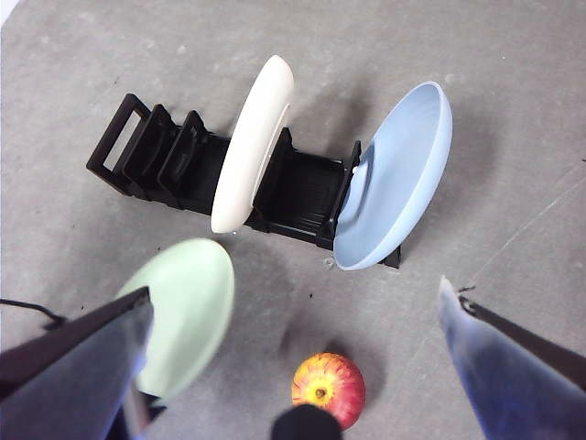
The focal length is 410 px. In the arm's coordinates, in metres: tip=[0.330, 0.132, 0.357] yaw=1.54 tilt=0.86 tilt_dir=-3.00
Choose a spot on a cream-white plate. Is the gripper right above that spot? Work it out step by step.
Cream-white plate: pixel (252, 142)
Where the gripper would land: (357, 389)
Offset right in the image ≈ -0.071 m
Offset up in the image ≈ 0.186 m
Image right, in the arm's axes = (cos(yaw), sin(yaw)) = (cos(1.54), sin(1.54)) = (0.031, 1.000)
Image up, in the arm's axes = (-sin(yaw), cos(yaw)) = (-1.000, 0.031)
Move = offset right × image right + offset up × image up = -0.071 × (0.031, 1.000) + 0.186 × (-1.000, 0.031) = (-0.188, -0.065) m
Target = tip + move = (0.330, 0.132) + (-0.188, -0.065) = (0.142, 0.067) m
Distance to move = √((-0.188)² + (-0.065)²) = 0.199 m
Lined up (within 0.02 m)? 0.199 ≥ 0.02, so no
